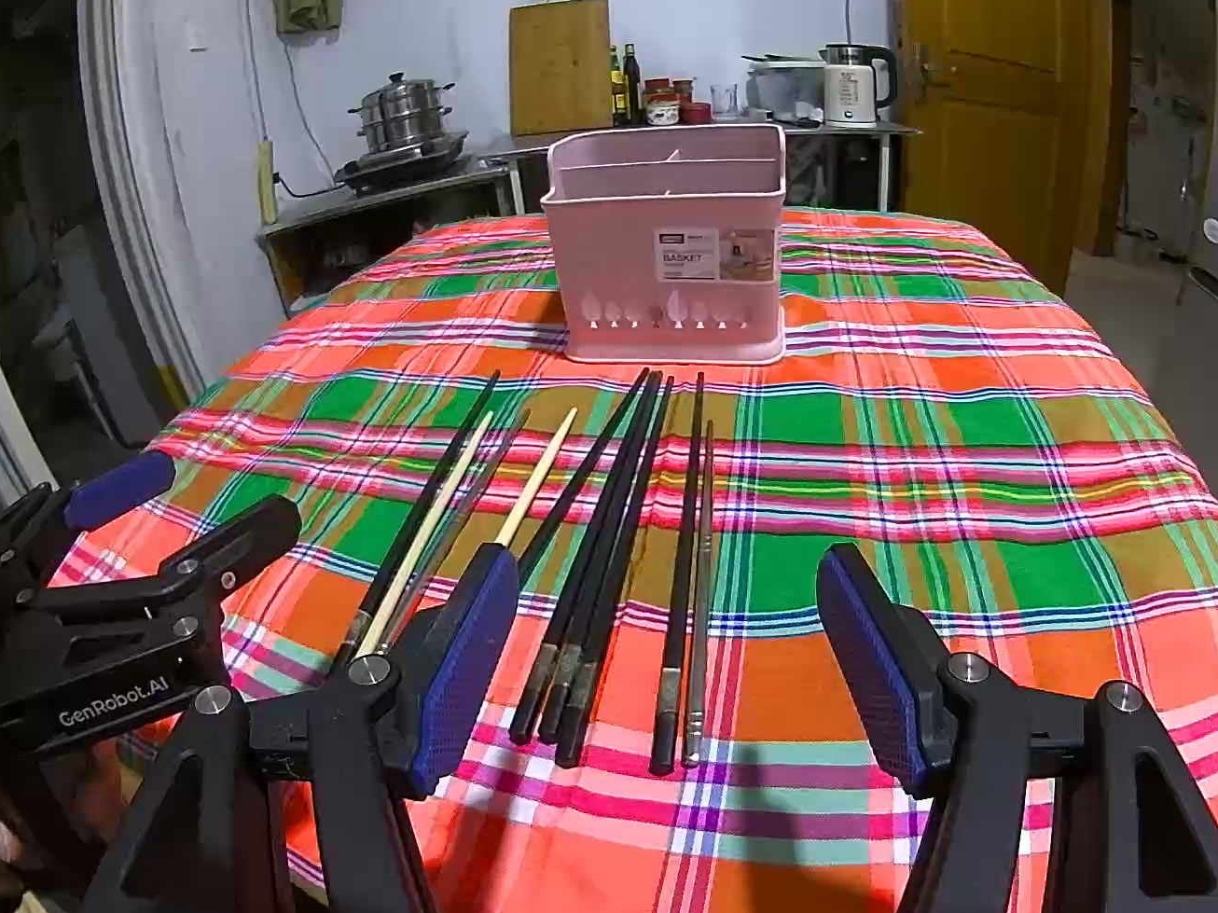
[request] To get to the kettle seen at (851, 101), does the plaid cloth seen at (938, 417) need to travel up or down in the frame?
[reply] up
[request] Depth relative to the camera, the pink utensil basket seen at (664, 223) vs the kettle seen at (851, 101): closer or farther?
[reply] closer
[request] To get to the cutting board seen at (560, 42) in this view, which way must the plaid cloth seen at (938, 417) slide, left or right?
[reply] left
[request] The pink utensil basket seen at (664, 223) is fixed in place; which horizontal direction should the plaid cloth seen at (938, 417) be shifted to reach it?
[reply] left
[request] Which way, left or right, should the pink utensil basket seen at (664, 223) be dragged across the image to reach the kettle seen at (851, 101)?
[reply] right
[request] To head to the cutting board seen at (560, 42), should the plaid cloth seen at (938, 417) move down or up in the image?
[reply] up
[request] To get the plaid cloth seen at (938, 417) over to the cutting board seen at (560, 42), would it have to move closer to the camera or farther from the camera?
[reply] farther
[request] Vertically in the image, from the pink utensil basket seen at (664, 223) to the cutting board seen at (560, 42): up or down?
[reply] up
